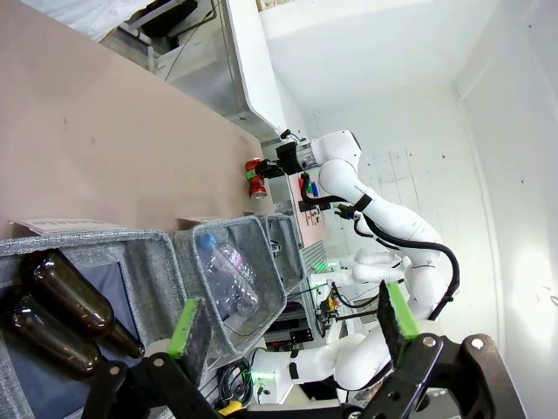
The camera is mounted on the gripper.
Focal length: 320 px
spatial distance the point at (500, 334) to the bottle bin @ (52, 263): 15 feet
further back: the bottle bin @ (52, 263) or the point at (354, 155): the point at (354, 155)
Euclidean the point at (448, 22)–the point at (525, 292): 9 feet
